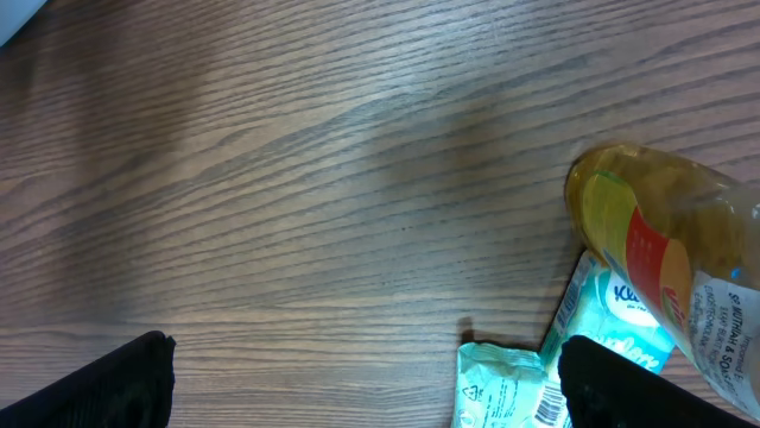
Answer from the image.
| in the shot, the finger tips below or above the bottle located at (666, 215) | Below. |
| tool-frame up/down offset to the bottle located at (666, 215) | Up by 0.02 meters. |
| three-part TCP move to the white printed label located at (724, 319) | Right by 0.08 meters; up by 0.01 meters; back by 0.00 meters. |
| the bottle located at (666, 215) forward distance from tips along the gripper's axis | 0.03 meters. |
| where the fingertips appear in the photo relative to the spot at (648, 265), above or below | Below. |
